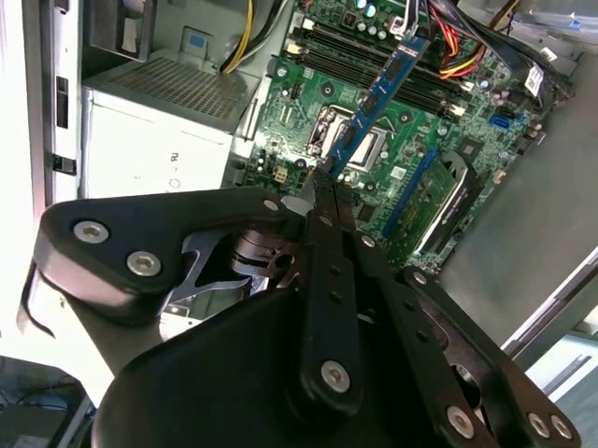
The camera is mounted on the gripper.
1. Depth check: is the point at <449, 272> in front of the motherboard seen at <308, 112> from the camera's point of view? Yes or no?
No.
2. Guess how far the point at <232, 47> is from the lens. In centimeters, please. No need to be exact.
About 32 centimeters.
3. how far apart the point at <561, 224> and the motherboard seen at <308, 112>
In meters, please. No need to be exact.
About 0.23 meters.
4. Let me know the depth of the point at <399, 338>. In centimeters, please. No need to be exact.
About 8 centimeters.
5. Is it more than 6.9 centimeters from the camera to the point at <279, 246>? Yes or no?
Yes.
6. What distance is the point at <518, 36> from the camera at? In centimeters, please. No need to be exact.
About 29 centimeters.
